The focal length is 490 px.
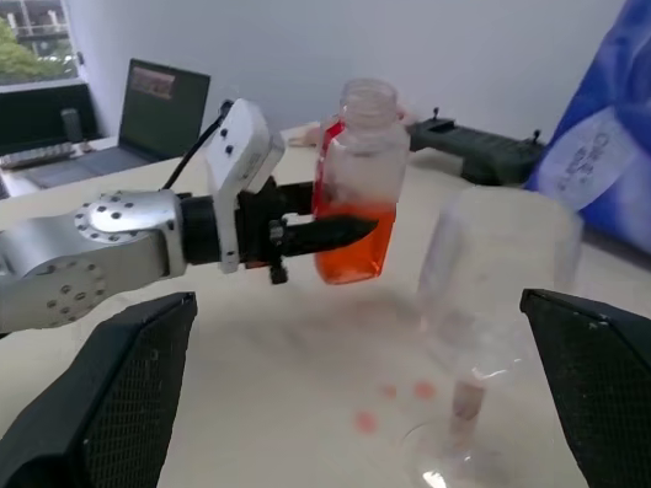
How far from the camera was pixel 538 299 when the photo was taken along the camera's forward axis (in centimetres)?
10.0

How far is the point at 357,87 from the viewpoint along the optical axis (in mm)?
346

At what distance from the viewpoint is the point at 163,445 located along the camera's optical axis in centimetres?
8.0

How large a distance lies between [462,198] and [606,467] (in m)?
0.179

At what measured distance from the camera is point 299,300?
456 millimetres

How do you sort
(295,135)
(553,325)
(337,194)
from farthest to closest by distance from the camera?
1. (295,135)
2. (337,194)
3. (553,325)

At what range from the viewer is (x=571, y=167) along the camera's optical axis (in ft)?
1.828

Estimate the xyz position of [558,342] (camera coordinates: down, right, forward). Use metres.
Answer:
(0.019, 0.044, 0.092)

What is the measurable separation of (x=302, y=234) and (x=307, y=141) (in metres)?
0.536

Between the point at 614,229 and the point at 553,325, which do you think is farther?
the point at 614,229

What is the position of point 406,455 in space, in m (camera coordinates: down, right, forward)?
(0.140, 0.054, 0.315)

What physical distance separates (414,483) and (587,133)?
444 mm

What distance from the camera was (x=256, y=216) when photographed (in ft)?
1.148

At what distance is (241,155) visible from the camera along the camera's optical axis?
313 millimetres

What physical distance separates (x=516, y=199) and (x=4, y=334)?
315 millimetres

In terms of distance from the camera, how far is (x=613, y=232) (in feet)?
1.690

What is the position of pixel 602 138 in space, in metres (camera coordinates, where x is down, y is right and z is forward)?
(-0.116, 0.304, 0.539)

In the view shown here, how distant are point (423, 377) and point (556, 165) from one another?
336mm

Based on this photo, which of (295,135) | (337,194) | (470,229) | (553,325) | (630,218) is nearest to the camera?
(553,325)

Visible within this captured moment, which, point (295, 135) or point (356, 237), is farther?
point (295, 135)

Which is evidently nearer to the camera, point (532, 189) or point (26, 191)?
point (532, 189)

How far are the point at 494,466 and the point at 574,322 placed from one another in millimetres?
264

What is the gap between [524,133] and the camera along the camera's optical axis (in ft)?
2.546
